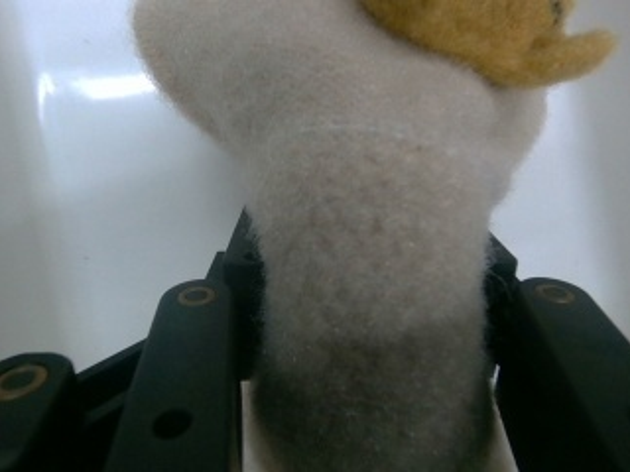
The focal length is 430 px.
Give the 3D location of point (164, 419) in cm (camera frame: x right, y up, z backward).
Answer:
(-1.8, -2.3, -5.2)

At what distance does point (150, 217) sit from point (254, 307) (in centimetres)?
12.8

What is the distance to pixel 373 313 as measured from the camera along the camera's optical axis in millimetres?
69

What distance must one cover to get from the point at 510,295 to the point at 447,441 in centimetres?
2.8

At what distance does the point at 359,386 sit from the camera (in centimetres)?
7.0

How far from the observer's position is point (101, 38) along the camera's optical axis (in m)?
0.17

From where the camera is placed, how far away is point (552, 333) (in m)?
0.07

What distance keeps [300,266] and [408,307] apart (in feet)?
0.06

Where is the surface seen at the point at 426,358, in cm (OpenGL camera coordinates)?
(1.8, -2.0, -7.0)

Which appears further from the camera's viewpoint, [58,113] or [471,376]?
[58,113]

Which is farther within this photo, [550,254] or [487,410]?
[550,254]

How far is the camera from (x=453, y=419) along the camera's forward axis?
70 mm

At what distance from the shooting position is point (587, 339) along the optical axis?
0.210 feet

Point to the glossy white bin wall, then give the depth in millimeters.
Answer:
[20, 197], 176 millimeters

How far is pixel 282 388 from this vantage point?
7.5cm

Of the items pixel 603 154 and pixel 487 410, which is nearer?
pixel 487 410

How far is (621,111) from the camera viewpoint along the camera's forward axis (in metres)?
0.19

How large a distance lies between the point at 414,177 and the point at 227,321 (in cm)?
3.9
